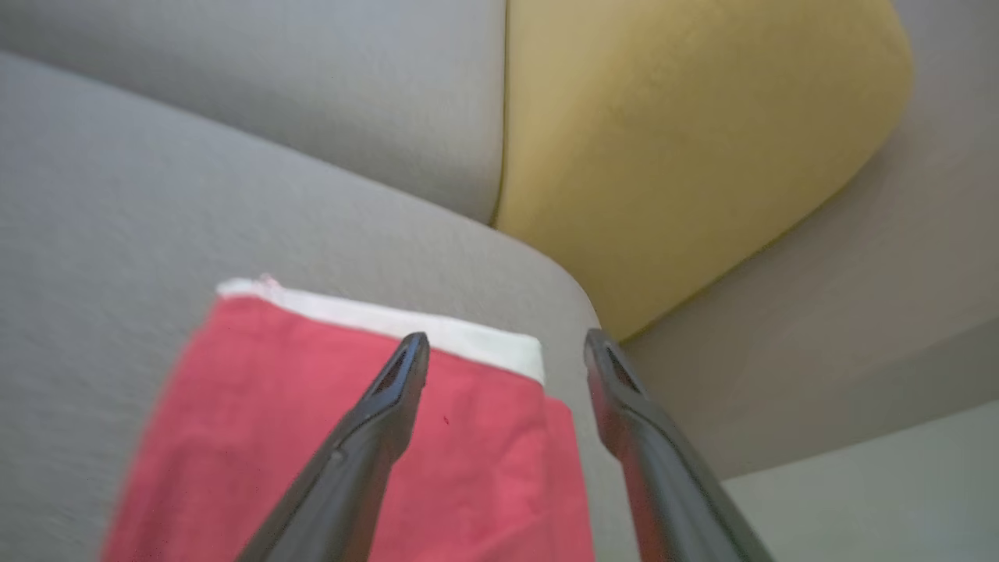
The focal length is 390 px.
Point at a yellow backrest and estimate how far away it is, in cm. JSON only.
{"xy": [671, 140], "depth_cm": 37.4}
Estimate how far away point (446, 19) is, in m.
0.556
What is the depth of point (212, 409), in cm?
16.8
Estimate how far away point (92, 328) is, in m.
0.162
